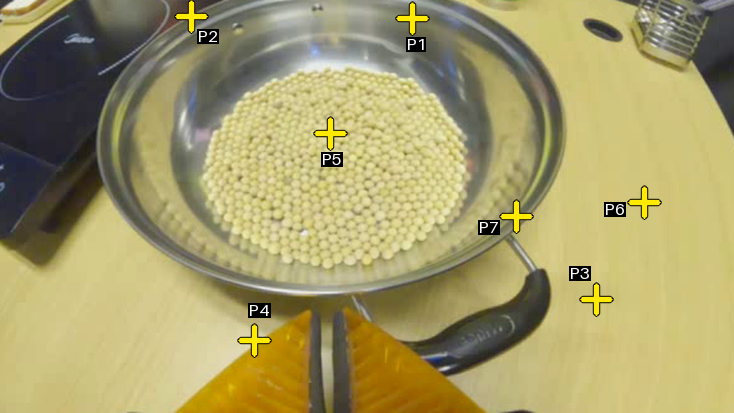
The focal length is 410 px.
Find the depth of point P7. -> 17.2 cm.
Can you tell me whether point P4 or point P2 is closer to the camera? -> Point P4.
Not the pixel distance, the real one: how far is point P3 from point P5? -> 21.7 cm.
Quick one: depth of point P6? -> 26.0 cm.
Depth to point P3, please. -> 21.9 cm.
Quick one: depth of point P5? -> 26.9 cm.
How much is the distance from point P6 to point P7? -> 17.3 cm.
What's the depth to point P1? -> 27.5 cm.
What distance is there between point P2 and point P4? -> 25.4 cm.
